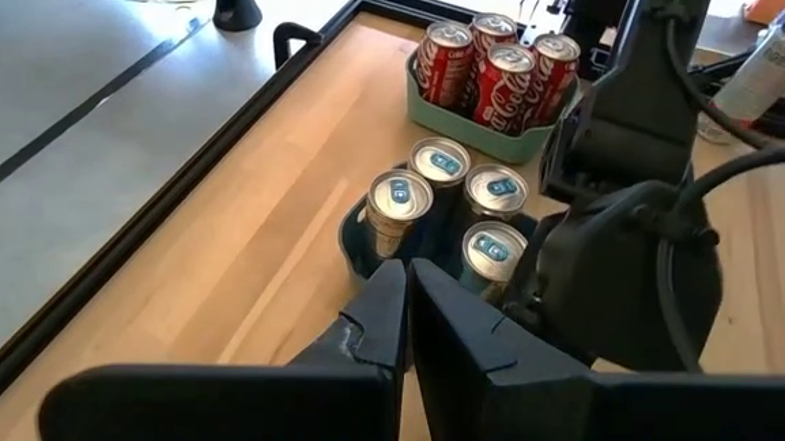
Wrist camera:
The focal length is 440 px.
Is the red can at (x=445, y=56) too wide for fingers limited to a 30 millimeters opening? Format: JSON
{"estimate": true}
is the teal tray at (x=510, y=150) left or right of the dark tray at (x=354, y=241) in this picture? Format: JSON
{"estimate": "right"}
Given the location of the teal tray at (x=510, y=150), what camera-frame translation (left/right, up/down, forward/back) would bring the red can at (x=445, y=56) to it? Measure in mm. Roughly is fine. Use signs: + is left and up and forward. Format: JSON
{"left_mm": -88, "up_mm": -109, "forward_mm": 28}
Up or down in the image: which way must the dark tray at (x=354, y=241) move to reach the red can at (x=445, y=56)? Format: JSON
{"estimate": "up"}
